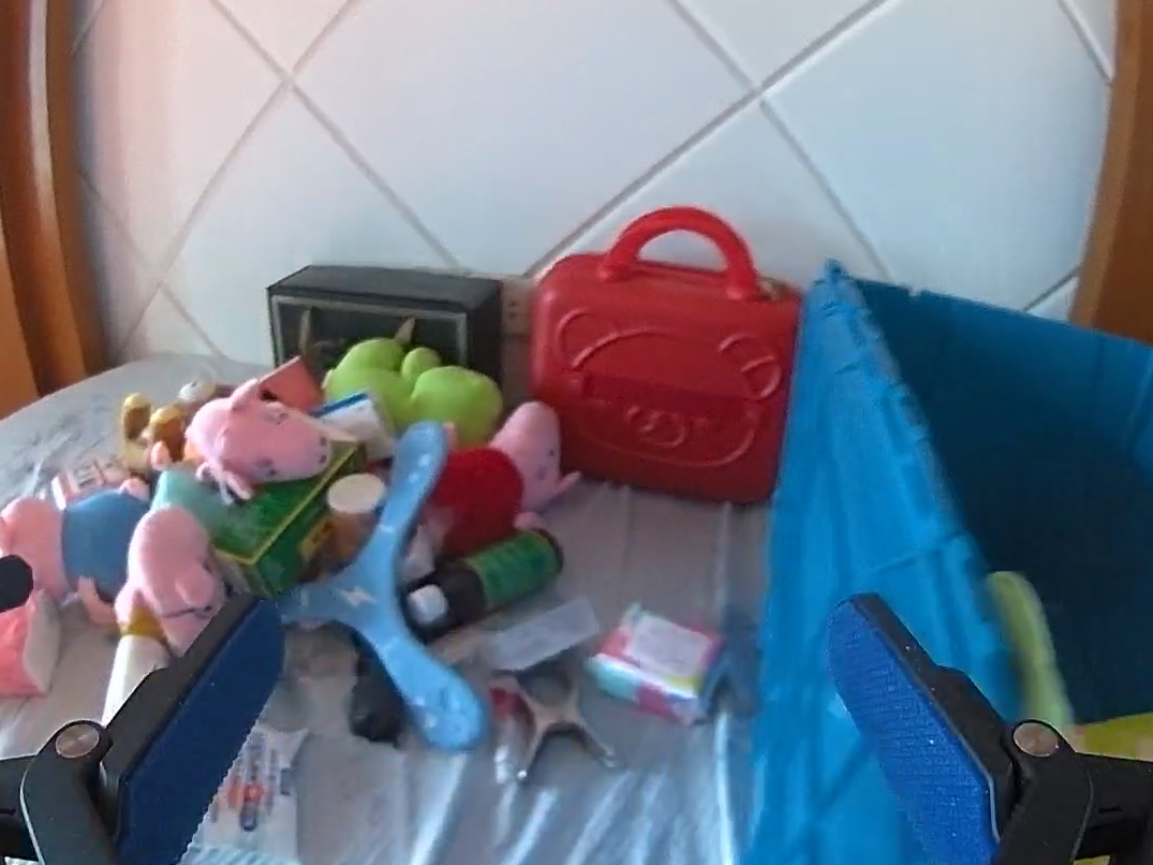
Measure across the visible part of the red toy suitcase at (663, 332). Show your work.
Real size ≈ 28.9 cm
Edges: (643, 487), (680, 207)
Size in pixels = √((680 - 643)² + (487 - 207)²) = 282 px
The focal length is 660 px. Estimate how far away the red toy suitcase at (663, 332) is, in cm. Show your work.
Distance = focal length × real size / size in pixels = 660 × 28.9 / 282 = 67.6 cm
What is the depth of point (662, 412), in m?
0.653
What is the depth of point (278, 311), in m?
0.748
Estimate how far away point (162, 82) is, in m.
0.772
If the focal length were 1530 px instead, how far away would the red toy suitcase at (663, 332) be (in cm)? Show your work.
Distance = focal length × real size / size in pixels = 1530 × 28.9 / 282 = 156.8 cm
